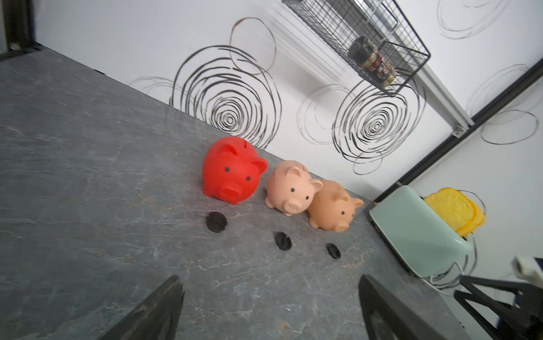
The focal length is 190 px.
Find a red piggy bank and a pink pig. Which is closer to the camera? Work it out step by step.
Red piggy bank: at (234, 167), depth: about 29.9 cm
Pink pig: at (291, 186), depth: about 37.2 cm
Depths: 29.9 < 37.2
Answer: red piggy bank
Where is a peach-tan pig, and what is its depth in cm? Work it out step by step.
Location: (332, 207)
Edges: (320, 227), (344, 189)
Size in pixels = sqrt((344 - 320)^2 + (227 - 189)^2) = 45 px
Physical size: about 10.1 cm
Distance = focal length * physical size / size in pixels = 190 * 10.1 / 45 = 42.6 cm
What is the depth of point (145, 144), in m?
0.349
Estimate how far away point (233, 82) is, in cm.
52.3
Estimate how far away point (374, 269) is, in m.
0.484
